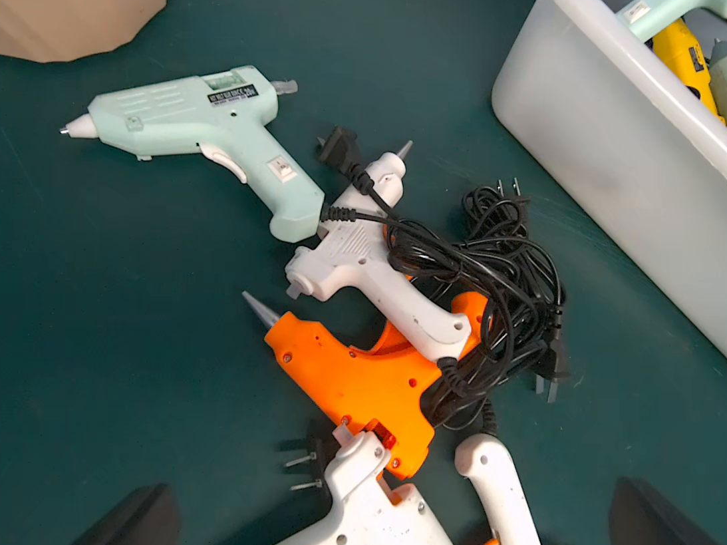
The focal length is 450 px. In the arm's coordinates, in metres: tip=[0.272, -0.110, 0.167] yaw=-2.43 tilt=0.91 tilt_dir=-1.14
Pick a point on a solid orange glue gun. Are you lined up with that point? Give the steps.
Solid orange glue gun: at (368, 387)
Going straight down, the gripper lands at: (295, 457)
Gap right in the image ~ 0.030 m
Gap up in the image ~ 0.030 m
Image right, in the arm's axes = (cos(yaw), sin(yaw)) = (cos(-2.43), sin(-2.43)) = (-0.757, -0.653)
Image up, in the arm's axes = (-sin(yaw), cos(yaw)) = (0.653, -0.757)
Move = gap right * image right + gap up * image up = 0.030 * (-0.757, -0.653) + 0.030 * (0.653, -0.757) = (-0.003, -0.042) m
New position = tip + move = (0.272, -0.110) + (-0.003, -0.042) = (0.269, -0.152) m
Length of the move = sqrt((-0.003)**2 + (-0.042)**2) = 0.042 m
Lined up (within 0.02 m)? 0.042 >= 0.02, so no
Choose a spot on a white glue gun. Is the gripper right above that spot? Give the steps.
White glue gun: at (350, 257)
Going straight down, the gripper lands at: (295, 457)
Gap right in the image ~ 0.017 m
Gap up in the image ~ 0.091 m
Image right, in the arm's axes = (cos(yaw), sin(yaw)) = (cos(-2.43), sin(-2.43)) = (-0.757, -0.653)
Image up, in the arm's axes = (-sin(yaw), cos(yaw)) = (0.653, -0.757)
Move = gap right * image right + gap up * image up = 0.017 * (-0.757, -0.653) + 0.091 * (0.653, -0.757) = (0.047, -0.080) m
New position = tip + move = (0.272, -0.110) + (0.047, -0.080) = (0.319, -0.190) m
Length of the move = sqrt(0.047**2 + (-0.080)**2) = 0.093 m
Lined up (within 0.02 m)? 0.093 >= 0.02, so no
